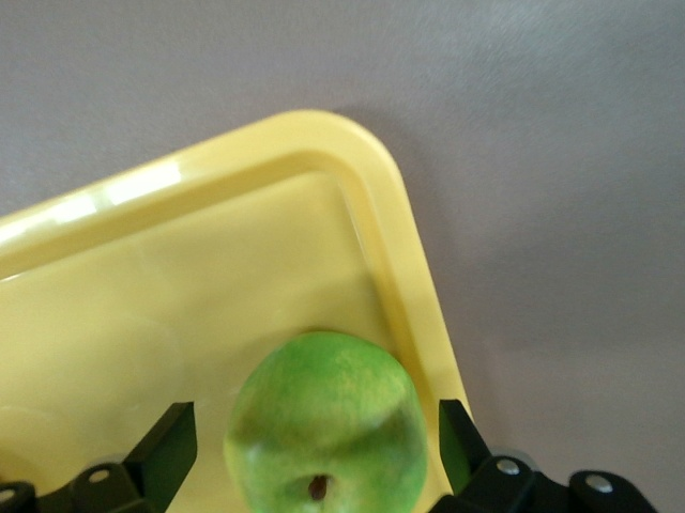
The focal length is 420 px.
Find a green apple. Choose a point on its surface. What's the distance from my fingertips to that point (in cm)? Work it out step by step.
Where the fingertips would meet: at (317, 408), depth ≈ 16.4 cm
Green apple: at (326, 423), depth ≈ 14.0 cm
Ahead = object depth - fingertip depth = 14.0 - 16.4 = -2.4 cm
Right of the fingertips ≈ 0.5 cm
Down from the fingertips ≈ -0.3 cm
Total distance = √(ahead² + right² + down²) = √((-2.4)² + 0.5² + (-0.3)²) = 2.5 cm
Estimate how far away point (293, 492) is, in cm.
14.1
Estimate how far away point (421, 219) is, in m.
0.186
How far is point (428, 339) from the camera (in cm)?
16.7
